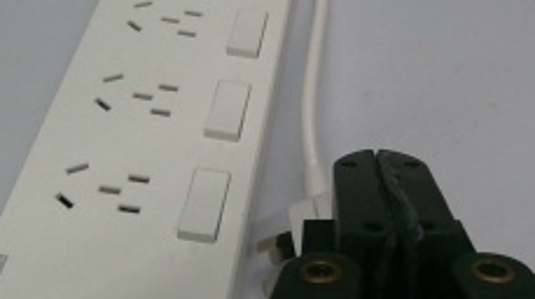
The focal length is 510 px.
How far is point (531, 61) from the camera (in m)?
0.279
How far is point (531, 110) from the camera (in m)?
0.263
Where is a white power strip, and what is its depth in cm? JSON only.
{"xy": [115, 253], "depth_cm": 17.8}
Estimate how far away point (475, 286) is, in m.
0.072
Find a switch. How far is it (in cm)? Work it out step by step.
Pixel: (202, 213)
Edges: (195, 239), (211, 171)
Apparent span = sqrt((211 - 195)**2 + (239 - 171)**2) = 70 px
Physical span ~ 2.7 cm
Distance from the camera = focal length * physical span / apparent span = 510 * 2.7 / 70 = 19.7 cm
